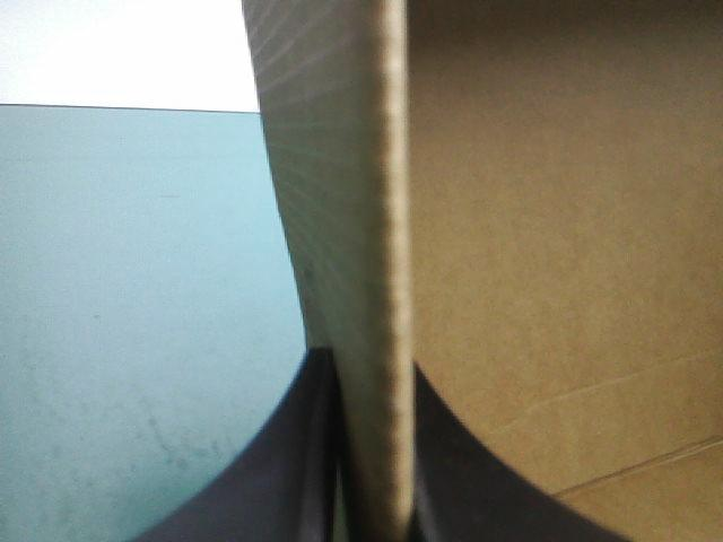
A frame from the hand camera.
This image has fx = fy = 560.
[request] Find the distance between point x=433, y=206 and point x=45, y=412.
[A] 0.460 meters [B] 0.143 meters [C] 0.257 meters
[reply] C
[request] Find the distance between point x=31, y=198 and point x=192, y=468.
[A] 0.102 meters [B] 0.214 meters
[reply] B
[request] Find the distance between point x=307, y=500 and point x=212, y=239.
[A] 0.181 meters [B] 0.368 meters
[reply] B
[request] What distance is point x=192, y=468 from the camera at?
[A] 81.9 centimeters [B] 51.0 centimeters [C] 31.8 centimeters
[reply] C
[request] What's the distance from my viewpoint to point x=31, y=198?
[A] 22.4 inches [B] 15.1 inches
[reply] B
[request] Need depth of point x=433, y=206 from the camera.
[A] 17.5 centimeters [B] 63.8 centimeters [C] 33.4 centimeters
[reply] A
